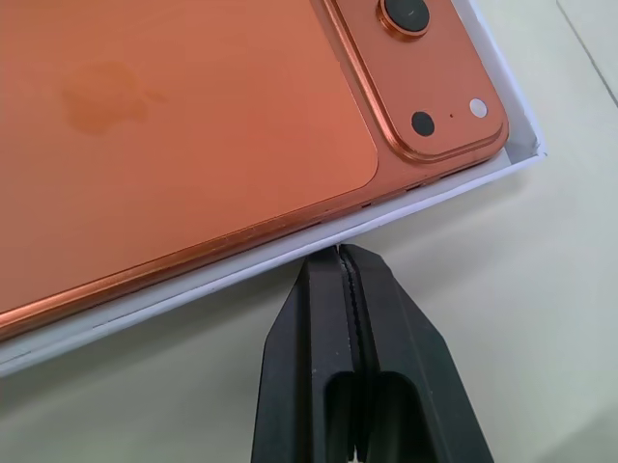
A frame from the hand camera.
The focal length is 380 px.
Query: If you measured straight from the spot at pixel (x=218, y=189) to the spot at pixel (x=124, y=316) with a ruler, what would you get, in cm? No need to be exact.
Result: 3
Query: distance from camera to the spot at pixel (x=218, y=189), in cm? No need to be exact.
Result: 8
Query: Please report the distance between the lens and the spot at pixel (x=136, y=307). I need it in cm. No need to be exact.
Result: 8
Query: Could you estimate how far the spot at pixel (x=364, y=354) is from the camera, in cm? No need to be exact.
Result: 6
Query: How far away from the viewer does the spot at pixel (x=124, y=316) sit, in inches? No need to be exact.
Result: 3
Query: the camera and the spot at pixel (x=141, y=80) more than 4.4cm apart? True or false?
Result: true
